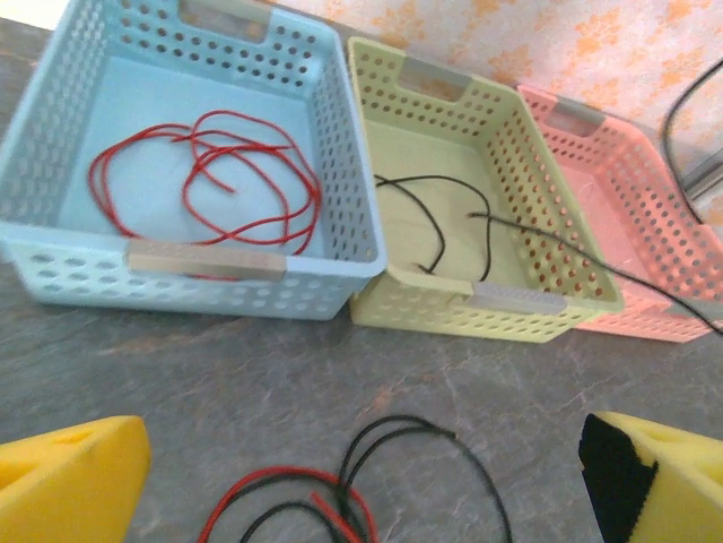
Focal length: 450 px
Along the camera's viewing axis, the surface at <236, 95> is forty-four centimetres out.
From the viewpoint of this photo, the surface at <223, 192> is thirty-six centimetres away.
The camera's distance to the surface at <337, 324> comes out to thirty-four centimetres.
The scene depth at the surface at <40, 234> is twenty centimetres.
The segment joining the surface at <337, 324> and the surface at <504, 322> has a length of thirteen centimetres.
